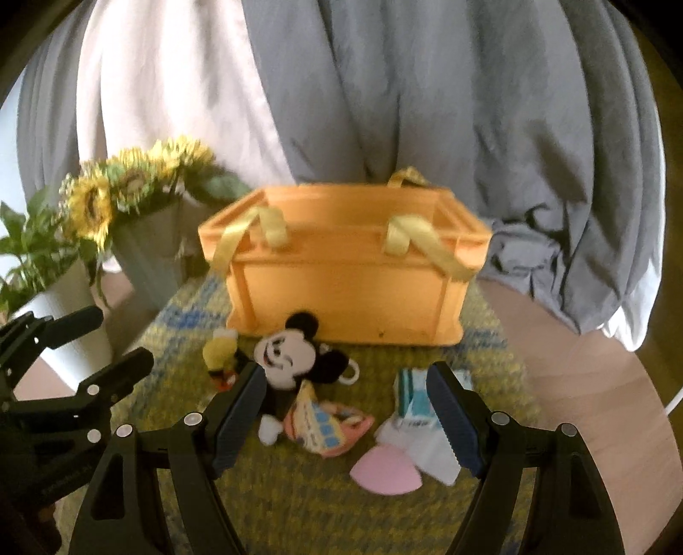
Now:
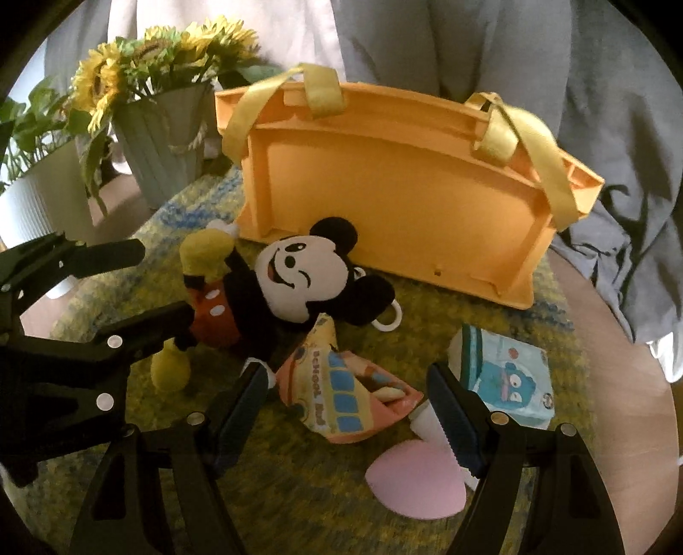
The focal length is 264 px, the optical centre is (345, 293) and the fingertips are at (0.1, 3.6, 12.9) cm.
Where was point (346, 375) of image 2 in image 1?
[324, 414]
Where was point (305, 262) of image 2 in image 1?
[287, 350]
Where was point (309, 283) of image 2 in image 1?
[292, 363]
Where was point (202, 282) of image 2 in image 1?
[222, 373]
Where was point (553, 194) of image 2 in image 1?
[445, 264]
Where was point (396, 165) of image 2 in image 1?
[333, 271]
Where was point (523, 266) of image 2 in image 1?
[441, 316]
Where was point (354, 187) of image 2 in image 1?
[309, 288]
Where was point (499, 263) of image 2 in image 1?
[425, 317]
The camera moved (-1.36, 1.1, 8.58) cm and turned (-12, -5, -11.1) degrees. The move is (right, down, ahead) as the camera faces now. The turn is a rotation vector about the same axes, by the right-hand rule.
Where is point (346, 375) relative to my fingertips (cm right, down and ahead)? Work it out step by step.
Match in image 1: (324, 414)
Lens distortion: too large to triangulate
Estimated depth ≈ 10.9 cm
Right of the camera = (x − centre x) × depth / focal length = (346 − 345) × 10.9 / 264 = 0.0 cm
Down from the camera = (y − centre y) × depth / focal length = (375 − 293) × 10.9 / 264 = 3.4 cm
From the fingertips = (right, down, depth) − fingertips = (0.0, 3.4, 10.9) − (0.1, 3.6, 12.9) = (-0.1, -0.2, -2.0) cm
Is that point where the fingertips would close? yes
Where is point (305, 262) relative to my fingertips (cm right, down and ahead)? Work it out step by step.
Match in image 1: (287, 350)
Lens distortion: too large to triangulate
Estimated depth ≈ 14.7 cm
Right of the camera = (x − centre x) × depth / focal length = (305 − 345) × 14.7 / 264 = -2.2 cm
Down from the camera = (y − centre y) × depth / focal length = (262 − 293) × 14.7 / 264 = -1.7 cm
From the fingertips = (right, down, depth) − fingertips = (-2.2, -1.7, 14.7) − (0.1, 3.6, 12.9) = (-2.3, -5.3, 1.8) cm
Is that point where the fingertips would close? no
